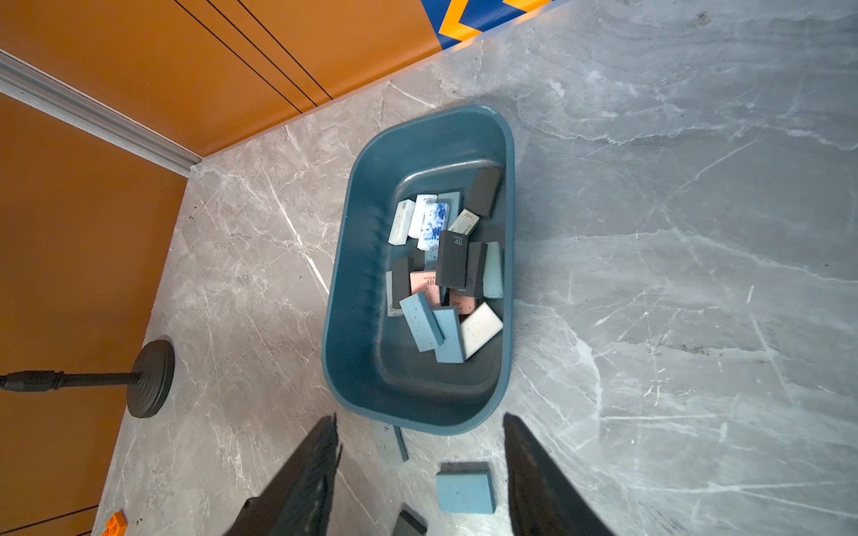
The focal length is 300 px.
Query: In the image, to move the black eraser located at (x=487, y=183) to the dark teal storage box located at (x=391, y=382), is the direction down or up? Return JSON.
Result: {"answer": "down"}
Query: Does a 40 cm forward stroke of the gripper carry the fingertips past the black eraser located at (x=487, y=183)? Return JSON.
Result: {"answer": true}
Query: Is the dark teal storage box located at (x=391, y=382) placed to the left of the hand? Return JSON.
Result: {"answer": true}
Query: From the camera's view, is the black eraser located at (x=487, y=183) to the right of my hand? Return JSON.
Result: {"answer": true}
